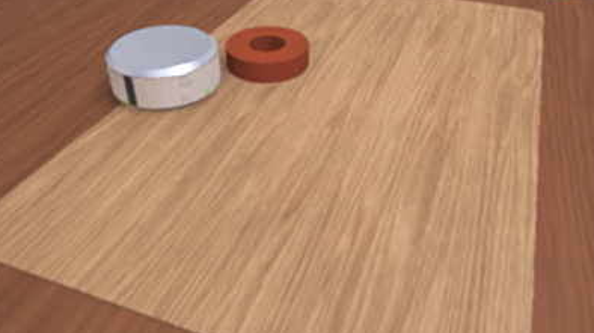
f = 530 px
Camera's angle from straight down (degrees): 51
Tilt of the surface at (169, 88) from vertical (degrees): 0
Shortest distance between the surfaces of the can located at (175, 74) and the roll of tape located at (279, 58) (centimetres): 0.9
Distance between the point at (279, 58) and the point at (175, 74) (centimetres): 8.9
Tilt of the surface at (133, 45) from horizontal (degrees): 0
